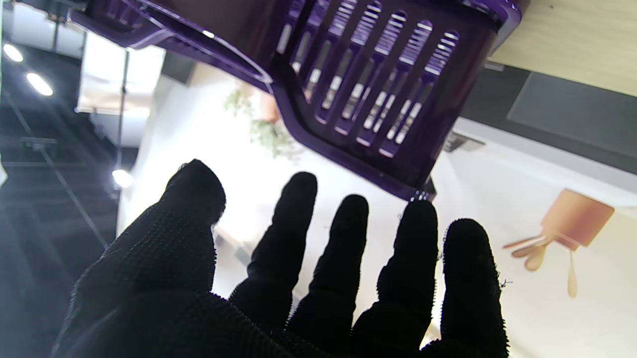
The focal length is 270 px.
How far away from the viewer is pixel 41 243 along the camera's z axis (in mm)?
2660

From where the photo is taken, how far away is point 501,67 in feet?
1.69

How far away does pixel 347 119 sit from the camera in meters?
0.23

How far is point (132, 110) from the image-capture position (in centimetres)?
233.5

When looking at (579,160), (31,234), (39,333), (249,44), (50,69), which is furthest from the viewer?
(50,69)

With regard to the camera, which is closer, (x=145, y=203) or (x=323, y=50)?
(x=323, y=50)

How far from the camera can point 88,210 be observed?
3221 mm

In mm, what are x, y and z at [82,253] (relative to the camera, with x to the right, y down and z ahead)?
(-2348, 719, 2789)

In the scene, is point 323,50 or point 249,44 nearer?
point 249,44

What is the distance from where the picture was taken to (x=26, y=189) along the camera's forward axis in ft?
9.83

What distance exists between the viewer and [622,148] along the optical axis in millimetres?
409

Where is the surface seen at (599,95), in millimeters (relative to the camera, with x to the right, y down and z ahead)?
(458, -140, 422)

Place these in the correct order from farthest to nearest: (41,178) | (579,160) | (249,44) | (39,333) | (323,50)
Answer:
1. (41,178)
2. (39,333)
3. (579,160)
4. (323,50)
5. (249,44)

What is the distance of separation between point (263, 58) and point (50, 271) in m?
3.44

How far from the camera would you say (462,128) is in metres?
0.57

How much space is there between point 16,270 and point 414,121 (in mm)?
3537

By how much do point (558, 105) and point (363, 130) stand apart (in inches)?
18.11

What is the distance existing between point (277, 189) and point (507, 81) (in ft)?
2.00

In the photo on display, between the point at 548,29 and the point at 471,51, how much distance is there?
0.635 feet

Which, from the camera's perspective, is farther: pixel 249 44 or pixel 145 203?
pixel 145 203

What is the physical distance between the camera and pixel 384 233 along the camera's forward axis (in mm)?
673

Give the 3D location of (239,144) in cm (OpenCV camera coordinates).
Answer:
(-23.2, -13.0, 89.8)

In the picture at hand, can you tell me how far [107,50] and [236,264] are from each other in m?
2.57
